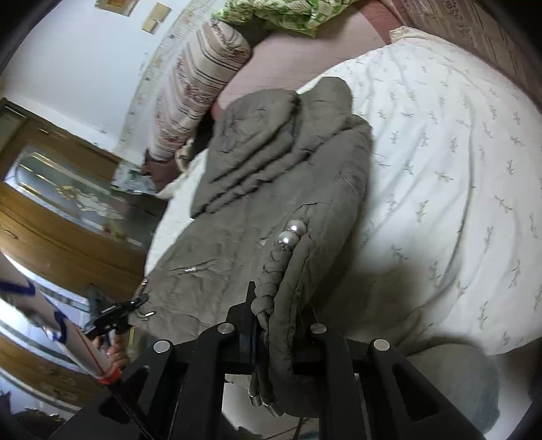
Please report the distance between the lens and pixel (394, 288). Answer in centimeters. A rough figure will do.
approx. 18 cm
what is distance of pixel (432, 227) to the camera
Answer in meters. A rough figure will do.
approx. 0.17 m
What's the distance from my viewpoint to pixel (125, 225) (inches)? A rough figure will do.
approx. 46 in
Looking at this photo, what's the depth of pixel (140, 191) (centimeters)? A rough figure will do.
approx. 120 cm
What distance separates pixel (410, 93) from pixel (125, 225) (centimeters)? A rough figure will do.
approx. 155 cm
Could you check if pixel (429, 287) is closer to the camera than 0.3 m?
yes
